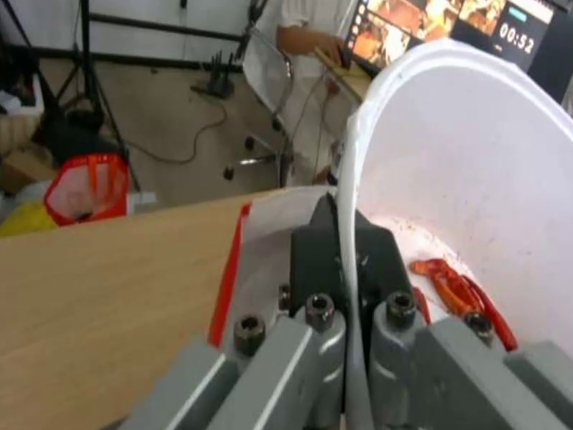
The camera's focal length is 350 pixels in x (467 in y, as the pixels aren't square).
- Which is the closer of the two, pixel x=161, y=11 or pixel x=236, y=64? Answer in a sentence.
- In this photo, of pixel x=161, y=11 and pixel x=236, y=64, the one closer to the camera is pixel x=161, y=11.
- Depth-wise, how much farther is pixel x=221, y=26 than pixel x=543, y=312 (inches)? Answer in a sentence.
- Depth-wise, pixel x=221, y=26 exceeds pixel x=543, y=312 by 106.0 inches.
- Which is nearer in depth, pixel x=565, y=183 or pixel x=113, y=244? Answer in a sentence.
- Between pixel x=565, y=183 and pixel x=113, y=244, the one that comes first in depth is pixel x=565, y=183.
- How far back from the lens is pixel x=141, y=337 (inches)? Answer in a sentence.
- From where the picture was taken, pixel x=141, y=337 is about 18.6 inches away.
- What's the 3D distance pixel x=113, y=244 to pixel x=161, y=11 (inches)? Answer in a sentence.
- Measured in 3D, the distance from pixel x=113, y=244 to pixel x=161, y=11 is 95.3 inches.
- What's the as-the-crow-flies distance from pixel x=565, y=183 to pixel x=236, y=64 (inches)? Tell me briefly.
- Straight-line distance, pixel x=565, y=183 to pixel x=236, y=64: 120.1 inches.
